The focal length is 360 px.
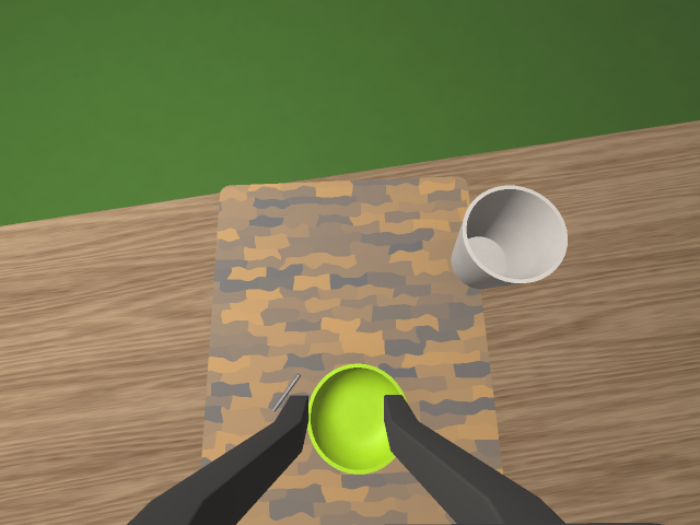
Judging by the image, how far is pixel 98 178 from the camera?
1108 millimetres

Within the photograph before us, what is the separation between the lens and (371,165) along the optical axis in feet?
3.591

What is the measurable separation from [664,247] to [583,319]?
0.110 meters

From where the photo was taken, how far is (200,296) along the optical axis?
0.347 metres

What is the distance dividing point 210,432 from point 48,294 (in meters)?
0.209

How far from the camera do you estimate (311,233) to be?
35.9 cm

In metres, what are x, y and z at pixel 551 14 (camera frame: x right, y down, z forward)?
(0.676, -0.829, 1.221)

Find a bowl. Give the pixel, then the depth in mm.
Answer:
(352, 418), 311 mm

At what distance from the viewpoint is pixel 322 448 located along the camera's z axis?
289 mm

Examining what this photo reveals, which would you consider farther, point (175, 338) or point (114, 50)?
point (114, 50)

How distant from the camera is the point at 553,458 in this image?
11.93 inches

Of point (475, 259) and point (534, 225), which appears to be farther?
point (534, 225)

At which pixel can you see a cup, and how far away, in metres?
(509, 238), 0.329 metres

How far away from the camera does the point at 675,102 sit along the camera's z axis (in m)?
1.122

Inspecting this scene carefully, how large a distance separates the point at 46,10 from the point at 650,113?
80.39 inches

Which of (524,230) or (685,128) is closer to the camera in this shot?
(524,230)

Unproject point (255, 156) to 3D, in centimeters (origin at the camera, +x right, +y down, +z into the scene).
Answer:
(-28.9, -32.2, 111.3)

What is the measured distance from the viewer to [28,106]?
118.3cm

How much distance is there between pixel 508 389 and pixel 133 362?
1.101 feet
